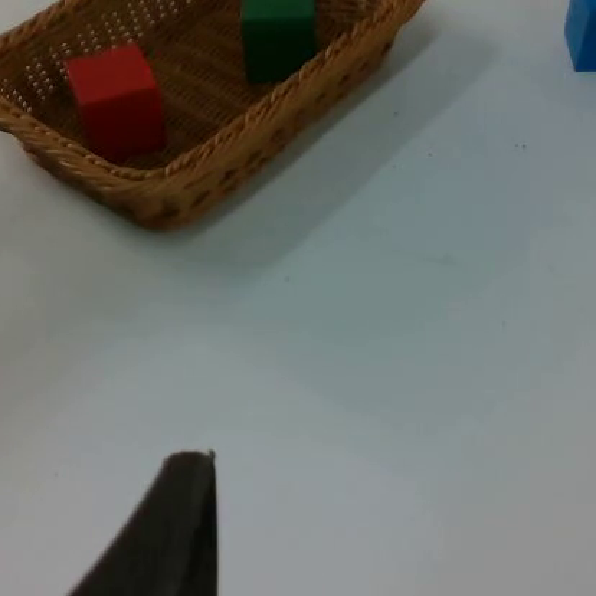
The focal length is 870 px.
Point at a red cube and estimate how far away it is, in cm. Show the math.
Position in the image: (117, 95)
Opposite edges: (104, 52), (135, 154)
Apparent size = sqrt((135 - 104)**2 + (154 - 52)**2) = 107 px
Actual size ~ 6.7 cm
Distance from the camera = focal length * actual size / apparent size = 870 * 6.7 / 107 = 54.5 cm
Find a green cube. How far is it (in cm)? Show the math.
Position in the image: (277, 9)
Opposite edges: (242, 30), (314, 30)
Apparent size = 314 - 242 = 72 px
Actual size ~ 4.7 cm
Distance from the camera = focal length * actual size / apparent size = 870 * 4.7 / 72 = 56.8 cm
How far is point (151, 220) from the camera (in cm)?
52.7
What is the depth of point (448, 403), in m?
0.447
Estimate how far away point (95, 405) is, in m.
0.462
